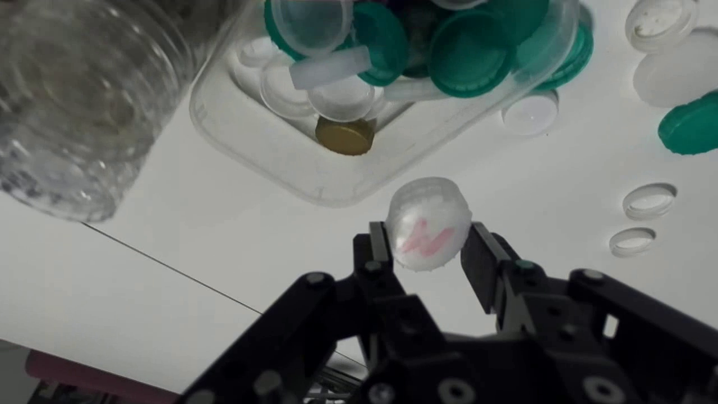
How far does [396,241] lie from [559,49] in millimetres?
108

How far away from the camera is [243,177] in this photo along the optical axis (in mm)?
325

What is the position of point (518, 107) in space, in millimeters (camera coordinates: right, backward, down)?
(101, -234, -57)

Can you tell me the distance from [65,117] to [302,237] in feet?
0.915

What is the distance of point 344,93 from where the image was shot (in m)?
0.225

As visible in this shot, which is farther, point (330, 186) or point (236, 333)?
point (236, 333)

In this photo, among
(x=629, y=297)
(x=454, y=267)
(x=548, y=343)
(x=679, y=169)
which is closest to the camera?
(x=548, y=343)

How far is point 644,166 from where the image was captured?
0.261m

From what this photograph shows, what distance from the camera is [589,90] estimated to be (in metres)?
0.224

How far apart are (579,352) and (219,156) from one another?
28.4 cm

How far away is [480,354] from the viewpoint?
3.40 inches

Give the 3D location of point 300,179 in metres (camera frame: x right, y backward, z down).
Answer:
(-0.039, -0.289, -0.017)

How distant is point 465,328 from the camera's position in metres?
0.500

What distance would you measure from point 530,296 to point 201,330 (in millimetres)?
652

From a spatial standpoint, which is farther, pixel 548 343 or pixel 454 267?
pixel 454 267

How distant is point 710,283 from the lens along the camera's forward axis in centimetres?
35.8

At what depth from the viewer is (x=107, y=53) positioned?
112 millimetres

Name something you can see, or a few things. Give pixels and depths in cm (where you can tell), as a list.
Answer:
- white cap (424,252): 16.5 cm
- transparent bowl (331,188)
- clear cup (84,111)
